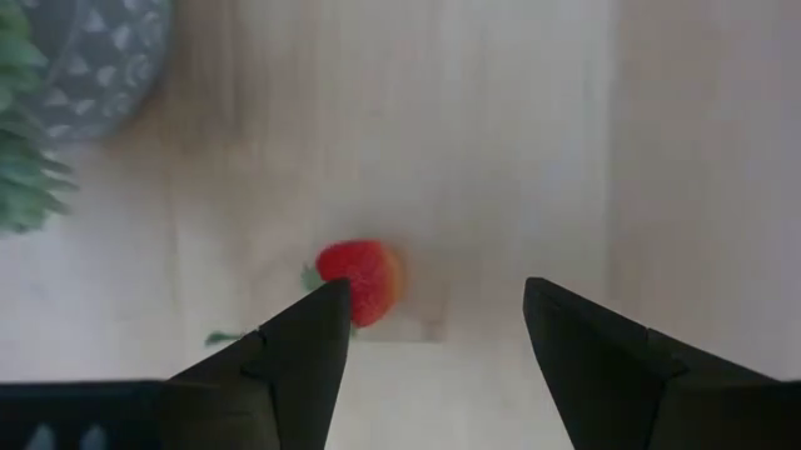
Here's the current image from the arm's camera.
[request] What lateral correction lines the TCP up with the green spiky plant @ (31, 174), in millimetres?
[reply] Left: 82 mm
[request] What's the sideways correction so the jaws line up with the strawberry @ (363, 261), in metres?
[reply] Left: 0.022 m
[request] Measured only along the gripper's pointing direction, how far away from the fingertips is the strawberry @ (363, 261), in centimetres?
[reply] 1.0 cm
